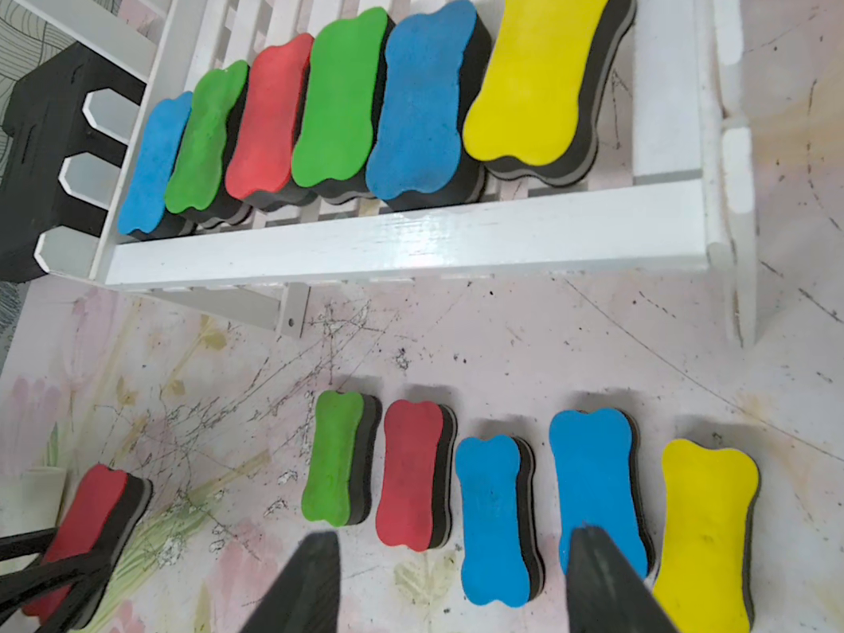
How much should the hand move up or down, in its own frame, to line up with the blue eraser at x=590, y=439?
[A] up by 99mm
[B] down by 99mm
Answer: B
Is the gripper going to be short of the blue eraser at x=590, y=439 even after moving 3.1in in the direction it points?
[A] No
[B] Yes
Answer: B
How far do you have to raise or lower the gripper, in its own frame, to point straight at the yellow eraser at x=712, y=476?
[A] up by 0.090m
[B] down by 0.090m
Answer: B
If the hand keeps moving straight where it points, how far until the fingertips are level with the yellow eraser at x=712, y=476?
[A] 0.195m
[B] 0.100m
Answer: B
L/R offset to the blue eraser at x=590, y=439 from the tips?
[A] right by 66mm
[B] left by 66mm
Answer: A
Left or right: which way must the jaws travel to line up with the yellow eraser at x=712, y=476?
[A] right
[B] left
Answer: A
